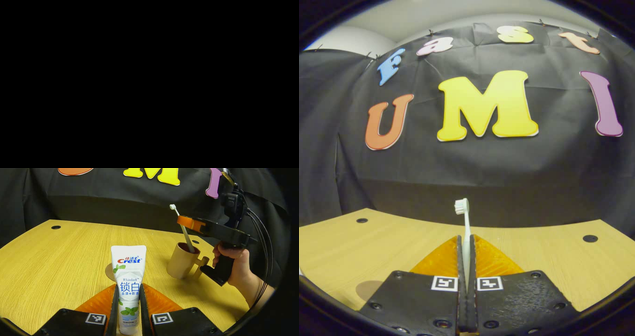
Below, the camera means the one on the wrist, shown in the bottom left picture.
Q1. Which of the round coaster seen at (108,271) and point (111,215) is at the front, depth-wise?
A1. The round coaster seen at (108,271)

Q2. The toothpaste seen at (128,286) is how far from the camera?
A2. 13.3 centimetres

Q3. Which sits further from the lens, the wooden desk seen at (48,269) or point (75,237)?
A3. Point (75,237)

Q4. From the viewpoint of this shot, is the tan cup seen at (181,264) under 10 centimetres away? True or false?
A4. False

